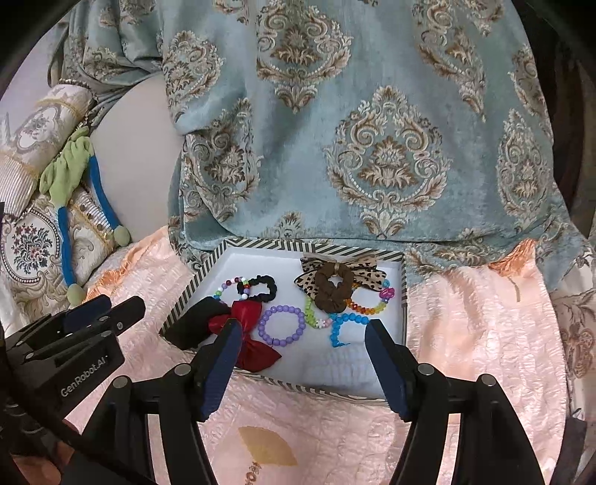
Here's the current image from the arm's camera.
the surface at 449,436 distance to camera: 156 mm.
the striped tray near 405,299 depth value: 277 mm.
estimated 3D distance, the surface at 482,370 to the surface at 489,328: 61 mm.
